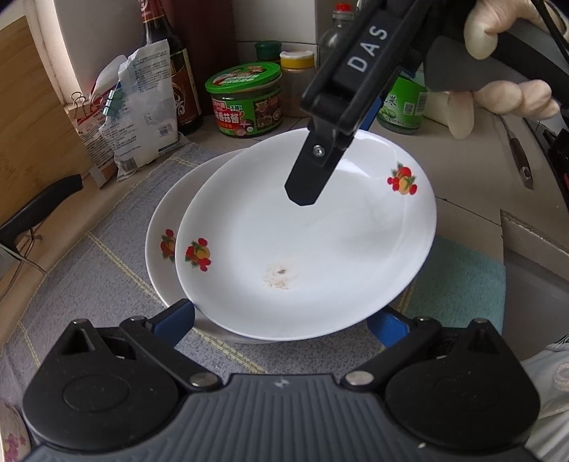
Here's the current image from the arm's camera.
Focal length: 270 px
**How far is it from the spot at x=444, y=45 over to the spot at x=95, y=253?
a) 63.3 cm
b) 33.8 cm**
b)

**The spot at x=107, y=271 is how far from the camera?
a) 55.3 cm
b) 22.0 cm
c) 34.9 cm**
b)

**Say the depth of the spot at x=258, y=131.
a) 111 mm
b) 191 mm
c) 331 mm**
c)

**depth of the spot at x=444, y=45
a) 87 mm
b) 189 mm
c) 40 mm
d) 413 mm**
a)

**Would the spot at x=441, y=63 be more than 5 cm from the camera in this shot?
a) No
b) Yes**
b)

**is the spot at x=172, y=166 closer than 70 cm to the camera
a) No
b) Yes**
b)

